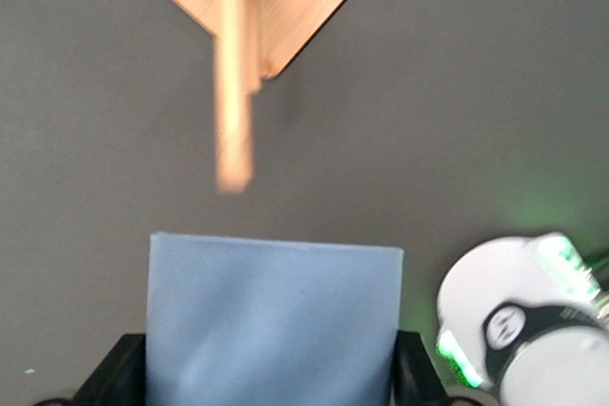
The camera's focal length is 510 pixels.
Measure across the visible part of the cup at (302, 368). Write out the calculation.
Physical size ~ 6.4 cm
Edges: (146, 361), (391, 373)
Size in the image = sqrt((391 - 146)**2 + (373 - 361)**2) = 245 px
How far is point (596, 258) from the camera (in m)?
0.571
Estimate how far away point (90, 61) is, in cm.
47.4
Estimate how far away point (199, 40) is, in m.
0.472
